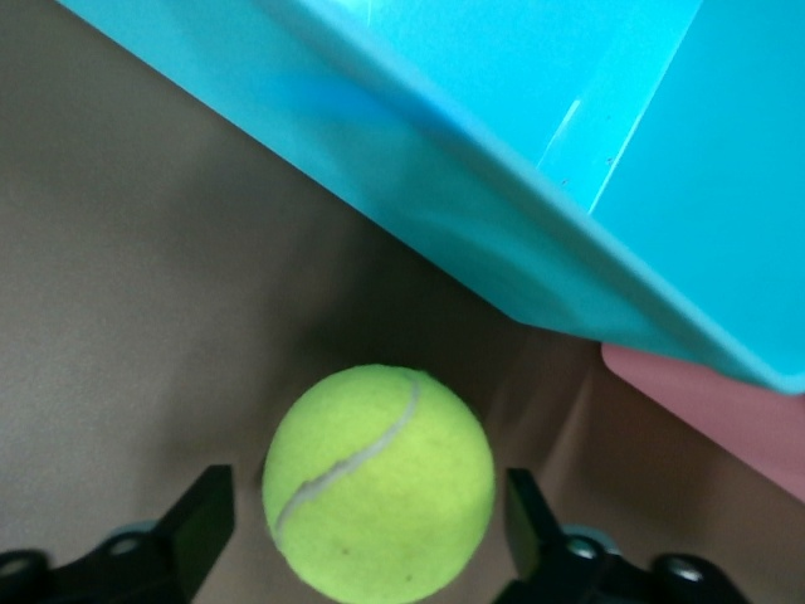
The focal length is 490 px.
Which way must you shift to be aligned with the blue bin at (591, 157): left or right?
Confirmed: right.
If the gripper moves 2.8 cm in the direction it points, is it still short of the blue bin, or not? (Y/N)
Y
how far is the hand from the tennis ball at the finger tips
Approximately 4.8 cm.
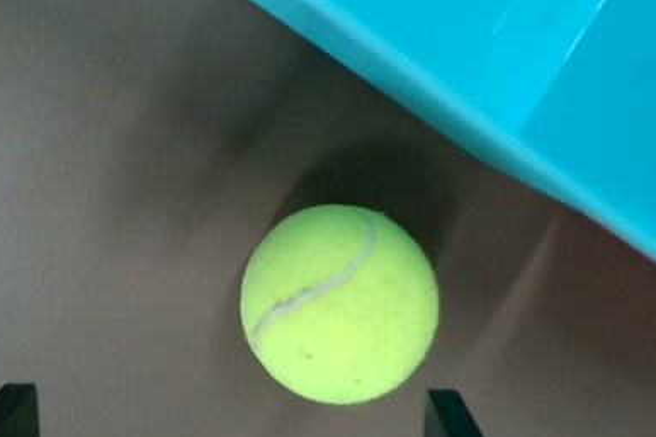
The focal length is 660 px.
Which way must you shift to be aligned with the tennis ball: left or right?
Confirmed: right.
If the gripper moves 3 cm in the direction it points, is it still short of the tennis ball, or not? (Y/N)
Y
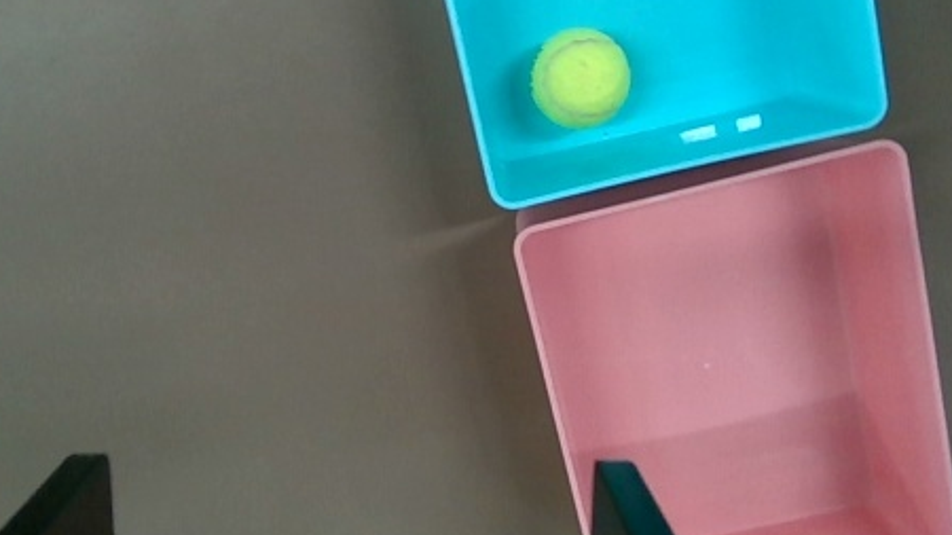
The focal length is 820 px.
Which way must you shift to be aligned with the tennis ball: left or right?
Confirmed: right.
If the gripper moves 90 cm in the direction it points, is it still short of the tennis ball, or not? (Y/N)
N
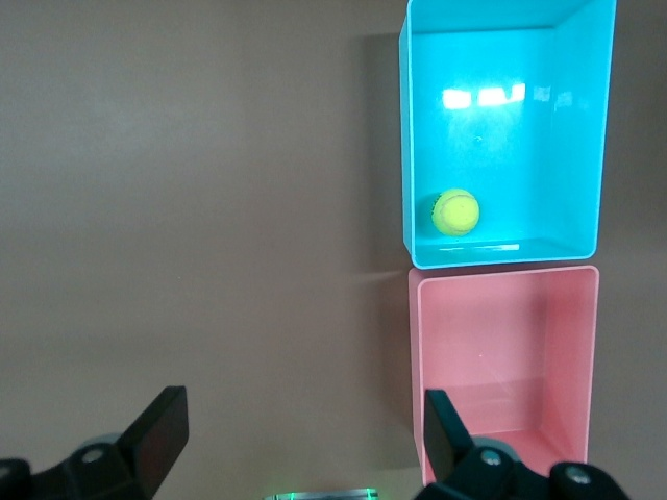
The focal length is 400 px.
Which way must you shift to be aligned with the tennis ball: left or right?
Confirmed: right.
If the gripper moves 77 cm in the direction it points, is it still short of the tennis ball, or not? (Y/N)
N
